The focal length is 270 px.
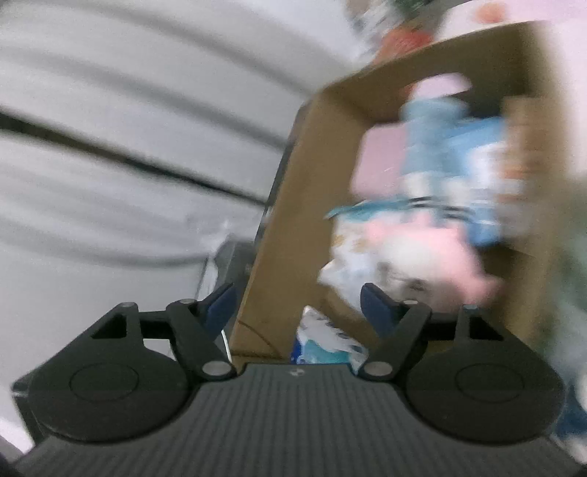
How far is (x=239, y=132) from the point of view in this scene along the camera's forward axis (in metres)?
1.435

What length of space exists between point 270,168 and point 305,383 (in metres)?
1.560

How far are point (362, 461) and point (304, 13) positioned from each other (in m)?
1.858

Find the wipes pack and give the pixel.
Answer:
(327, 345)

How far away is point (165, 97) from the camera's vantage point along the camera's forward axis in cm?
115.5

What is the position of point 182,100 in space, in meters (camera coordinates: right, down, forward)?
(-0.606, -0.704, 1.219)

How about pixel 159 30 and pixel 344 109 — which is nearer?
pixel 344 109

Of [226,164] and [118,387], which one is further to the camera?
[226,164]

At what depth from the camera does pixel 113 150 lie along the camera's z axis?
1.030m

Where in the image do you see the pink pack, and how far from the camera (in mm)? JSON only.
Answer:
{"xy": [382, 161], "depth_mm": 344}

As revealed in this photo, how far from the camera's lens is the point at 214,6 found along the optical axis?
1.054 metres

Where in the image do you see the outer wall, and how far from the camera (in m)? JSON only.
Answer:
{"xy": [279, 228], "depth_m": 0.344}

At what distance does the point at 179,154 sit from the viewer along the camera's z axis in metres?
1.238

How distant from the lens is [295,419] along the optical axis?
0.140ft

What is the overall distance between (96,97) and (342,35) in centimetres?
149.3

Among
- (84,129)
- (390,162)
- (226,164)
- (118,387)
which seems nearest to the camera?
(118,387)

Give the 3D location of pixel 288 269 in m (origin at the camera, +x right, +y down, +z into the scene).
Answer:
(-0.013, 0.044, 0.350)

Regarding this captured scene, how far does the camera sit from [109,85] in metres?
0.960

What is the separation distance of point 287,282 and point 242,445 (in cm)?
31.2

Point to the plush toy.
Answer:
(422, 253)

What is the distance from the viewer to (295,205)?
0.352m
